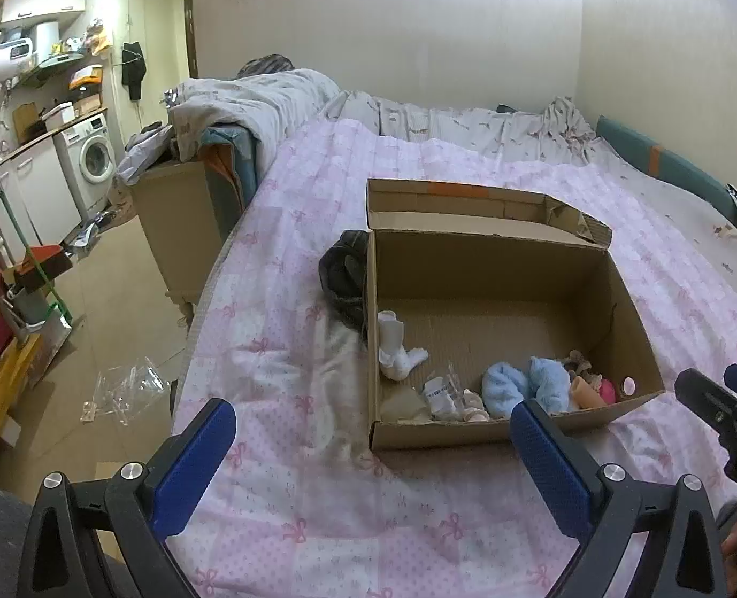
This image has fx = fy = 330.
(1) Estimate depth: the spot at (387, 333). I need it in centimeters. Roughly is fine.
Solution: 31 centimeters
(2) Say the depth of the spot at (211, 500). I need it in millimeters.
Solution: 226 millimeters
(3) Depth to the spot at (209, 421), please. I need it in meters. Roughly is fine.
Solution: 0.09 meters
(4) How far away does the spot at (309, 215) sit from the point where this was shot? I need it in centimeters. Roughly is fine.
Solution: 55 centimeters
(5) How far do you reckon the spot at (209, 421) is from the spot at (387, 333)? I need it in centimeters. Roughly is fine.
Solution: 23 centimeters
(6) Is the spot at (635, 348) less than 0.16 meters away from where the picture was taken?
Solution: no
